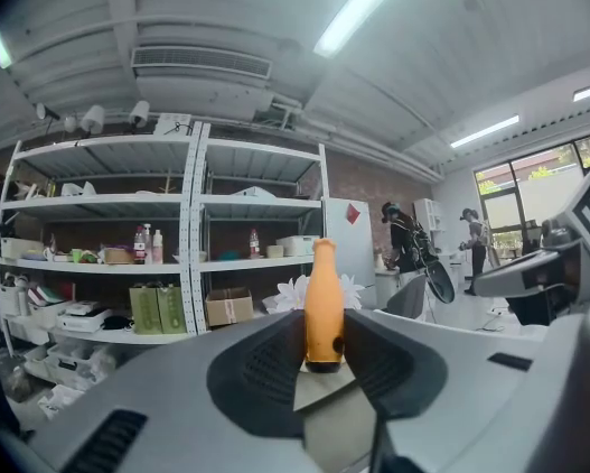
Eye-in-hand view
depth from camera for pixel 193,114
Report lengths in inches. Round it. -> approximately 57 inches
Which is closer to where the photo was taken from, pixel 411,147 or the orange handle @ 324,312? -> the orange handle @ 324,312
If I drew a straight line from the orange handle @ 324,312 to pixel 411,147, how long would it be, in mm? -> approximately 3431 millimetres
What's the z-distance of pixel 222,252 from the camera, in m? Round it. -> approximately 1.57 metres
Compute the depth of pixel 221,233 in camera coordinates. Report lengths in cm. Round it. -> approximately 158 centimetres
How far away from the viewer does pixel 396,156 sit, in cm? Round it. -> approximately 224 centimetres
